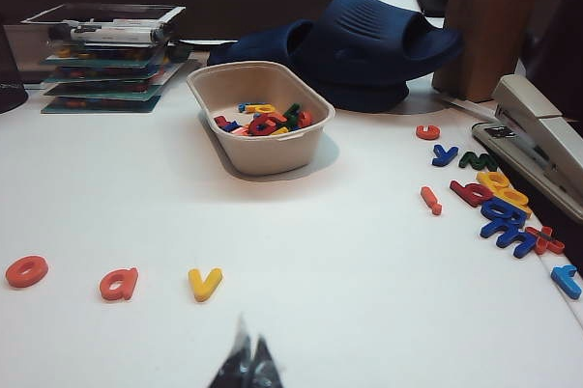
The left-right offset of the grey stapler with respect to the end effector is 21.4 centimetres to the right.
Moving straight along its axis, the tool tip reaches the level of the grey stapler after 29.2 centimetres.
